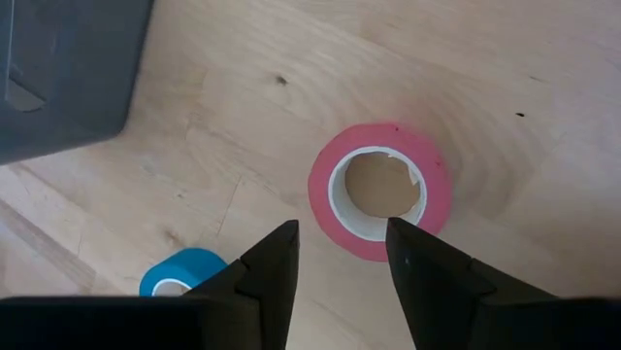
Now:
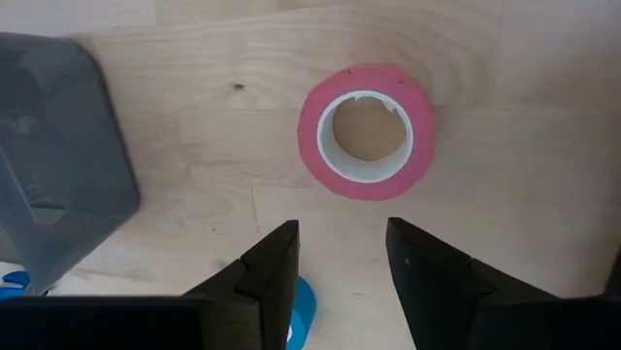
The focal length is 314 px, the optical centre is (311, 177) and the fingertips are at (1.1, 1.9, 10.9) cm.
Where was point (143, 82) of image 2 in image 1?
[193, 22]
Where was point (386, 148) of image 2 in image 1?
[388, 211]
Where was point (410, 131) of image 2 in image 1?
[422, 211]
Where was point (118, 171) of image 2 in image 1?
[118, 91]
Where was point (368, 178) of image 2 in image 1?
[359, 231]
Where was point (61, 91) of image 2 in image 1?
out of view
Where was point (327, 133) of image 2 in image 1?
[342, 171]
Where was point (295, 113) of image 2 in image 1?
[322, 135]
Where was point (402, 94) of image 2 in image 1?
[431, 174]
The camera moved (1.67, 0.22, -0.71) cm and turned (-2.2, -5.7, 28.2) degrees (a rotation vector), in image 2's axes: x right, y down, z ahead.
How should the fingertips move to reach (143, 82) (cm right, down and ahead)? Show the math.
Same point in image 1: (193, 22)
Lens distortion: small
Corrected for the turn = (193, 22) rotated by (2.2, 5.7, -28.2) degrees = (165, 80)
Disparity in x = 165 − 143 = 22 px
Pixels from centre = 165 − 311 = -146 px
Depth = (focal length × move right − pixels from centre × move ahead) / disparity = (314 × 1.67 − (-146) × (-0.71)) / 22 = (524.38 − 103.66) / 22 = 420.72 / 22 = 19.1 cm
Right of the camera ≈ -10.4 cm
Down from the camera ≈ -5.9 cm
From the fingertips = (right, down, depth) − fingertips = (-10.4, -5.9, 19.1) − (1.1, 1.9, 10.9) = (-11.5, -7.8, 8.2) cm
Would the fingertips close on that exact spot? no
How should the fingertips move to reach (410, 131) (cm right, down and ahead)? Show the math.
Same point in image 1: (422, 211)
Lens distortion: small
Corrected for the turn = (422, 211) rotated by (2.2, 5.7, -28.2) degrees = (457, 134)
Disparity in x = 457 − 410 = 47 px
Pixels from centre = 457 − 311 = 146 px
Depth = (focal length × move right − pixels from centre × move ahead) / disparity = (314 × 1.67 − 146 × (-0.71)) / 47 = (524.38 − (-103.66)) / 47 = 628.04 / 47 = 13.4 cm
Right of the camera = (x − centre x) × depth / focal length = (410 − 311) × 13.4 / 314 = 4.2 cm
Down from the camera = (y − centre y) × depth / focal length = (131 − 177) × 13.4 / 314 = -2.0 cm
From the fingertips = (right, down, depth) − fingertips = (4.2, -2.0, 13.4) − (1.1, 1.9, 10.9) = (3.1, -3.9, 2.5) cm
Would the fingertips close on that exact spot? no
